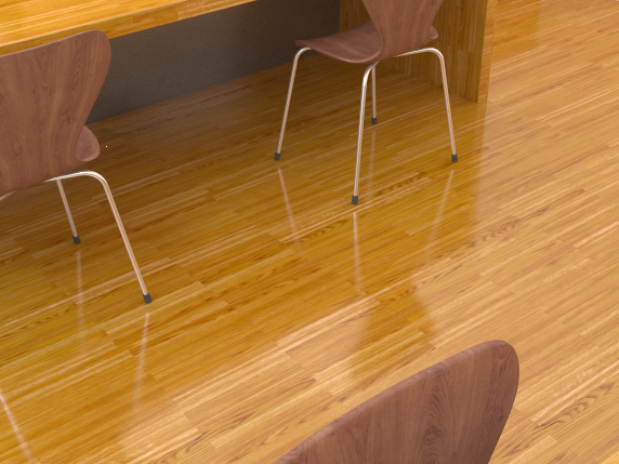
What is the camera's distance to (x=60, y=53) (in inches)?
75.1

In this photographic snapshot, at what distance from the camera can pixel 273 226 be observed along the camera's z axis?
2.64 m

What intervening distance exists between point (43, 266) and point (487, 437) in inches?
64.4

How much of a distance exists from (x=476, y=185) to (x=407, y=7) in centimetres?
57

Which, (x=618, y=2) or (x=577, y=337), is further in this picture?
(x=618, y=2)

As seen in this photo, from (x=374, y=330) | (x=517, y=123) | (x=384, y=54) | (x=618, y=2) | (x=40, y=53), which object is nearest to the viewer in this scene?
(x=40, y=53)

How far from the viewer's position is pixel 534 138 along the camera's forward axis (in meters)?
3.09

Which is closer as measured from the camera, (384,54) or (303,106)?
(384,54)

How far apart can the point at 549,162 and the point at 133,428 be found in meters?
1.60

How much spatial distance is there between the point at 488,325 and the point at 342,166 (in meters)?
0.87

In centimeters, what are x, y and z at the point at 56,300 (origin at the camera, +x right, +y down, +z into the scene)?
(-62, 17, 234)

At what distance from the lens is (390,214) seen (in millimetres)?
2687

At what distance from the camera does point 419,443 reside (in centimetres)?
104

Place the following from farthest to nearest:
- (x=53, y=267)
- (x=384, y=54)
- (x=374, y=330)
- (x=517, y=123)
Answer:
(x=517, y=123) → (x=384, y=54) → (x=53, y=267) → (x=374, y=330)

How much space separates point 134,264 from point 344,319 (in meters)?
0.51

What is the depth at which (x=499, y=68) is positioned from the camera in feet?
11.8

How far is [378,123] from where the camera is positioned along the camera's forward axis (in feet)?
10.5

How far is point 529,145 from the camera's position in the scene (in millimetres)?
3054

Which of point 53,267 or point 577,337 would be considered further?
point 53,267

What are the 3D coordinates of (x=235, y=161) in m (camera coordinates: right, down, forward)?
(-0.23, -0.22, 2.97)

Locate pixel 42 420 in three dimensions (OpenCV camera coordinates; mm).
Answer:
(-555, 391, 1968)

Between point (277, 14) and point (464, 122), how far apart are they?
0.84 m

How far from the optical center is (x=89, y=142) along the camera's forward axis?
7.18ft
